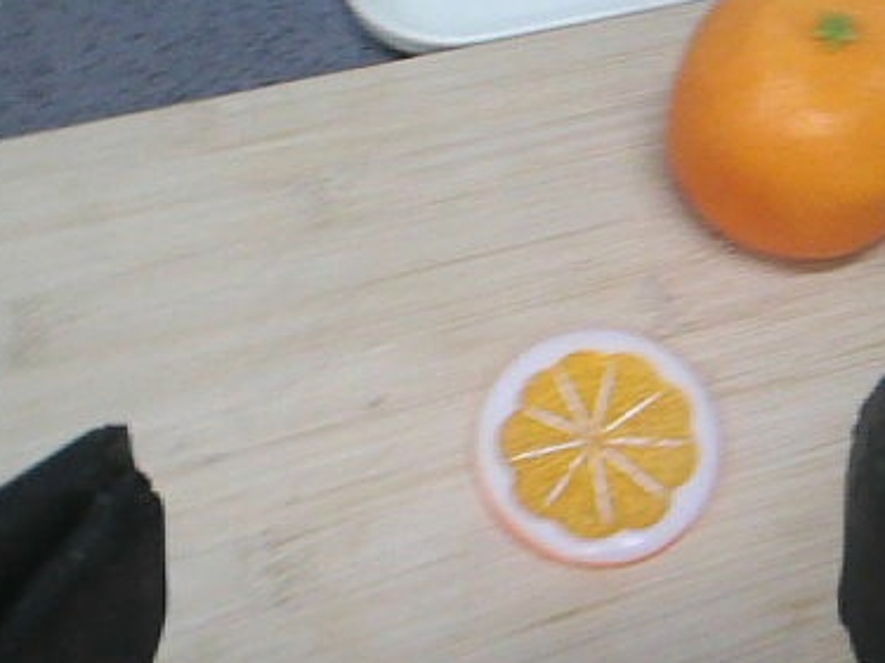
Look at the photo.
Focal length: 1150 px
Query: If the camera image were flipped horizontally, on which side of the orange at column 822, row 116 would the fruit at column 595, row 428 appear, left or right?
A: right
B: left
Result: A
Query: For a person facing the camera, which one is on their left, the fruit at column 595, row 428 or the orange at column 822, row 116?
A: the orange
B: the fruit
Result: A
